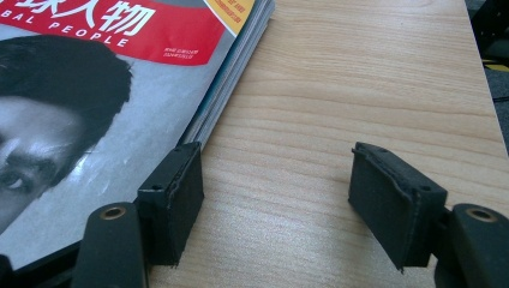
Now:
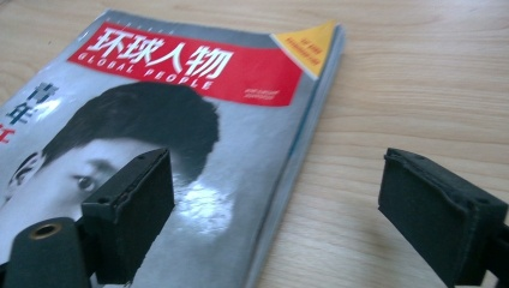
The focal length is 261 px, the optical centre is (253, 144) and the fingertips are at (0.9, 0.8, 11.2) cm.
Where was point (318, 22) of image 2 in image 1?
out of view
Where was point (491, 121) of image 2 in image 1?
[404, 89]
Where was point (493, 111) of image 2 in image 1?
[406, 80]
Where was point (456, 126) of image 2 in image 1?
[373, 93]
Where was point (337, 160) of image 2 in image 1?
[256, 123]
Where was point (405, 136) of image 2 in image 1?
[325, 101]
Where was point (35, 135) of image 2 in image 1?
out of view
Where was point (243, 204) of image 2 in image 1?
[145, 166]
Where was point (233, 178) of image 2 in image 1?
[139, 139]
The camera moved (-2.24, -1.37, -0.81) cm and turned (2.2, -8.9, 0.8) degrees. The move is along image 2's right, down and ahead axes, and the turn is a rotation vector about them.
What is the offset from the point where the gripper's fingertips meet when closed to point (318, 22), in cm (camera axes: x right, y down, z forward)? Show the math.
Match in image 1: out of view, so can't triangulate
Depth ≈ 19.5 cm
Right of the camera = (x - centre x) · depth / focal length = (318 - 253) · 19.5 / 261 = 4.9 cm
Down from the camera = (y - centre y) · depth / focal length = (22 - 144) · 19.5 / 261 = -9.1 cm
From the fingertips = (right, down, depth) - fingertips = (4.9, -9.1, 19.5) - (0.9, 0.8, 11.2) = (4.0, -9.9, 8.3) cm
Would the fingertips close on that exact spot? no
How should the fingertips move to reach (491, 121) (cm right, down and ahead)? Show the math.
Match in image 1: (404, 89)
Lens distortion: small
With the camera's turn undone = (404, 89) rotated by (-2.2, 8.9, -0.8) degrees = (462, 91)
Parallax in y = 91 - 121 = -30 px
Pixels from centre = 91 - 144 = -53 px
Depth = (focal length · move down - pixels from centre · move ahead) / parallax = (261 · (-1.37) - (-53) · (-0.81)) / (-30) = (-357.57 - 42.93) / (-30) = -400.5 / (-30) = 13.3 cm
Right of the camera = (x - centre x) · depth / focal length = (491 - 253) · 13.3 / 261 = 12.1 cm
Down from the camera = (y - centre y) · depth / focal length = (121 - 144) · 13.3 / 261 = -1.2 cm
From the fingertips = (right, down, depth) - fingertips = (12.1, -1.2, 13.3) - (0.9, 0.8, 11.2) = (11.2, -2.0, 2.1) cm
Would the fingertips close on that exact spot? no
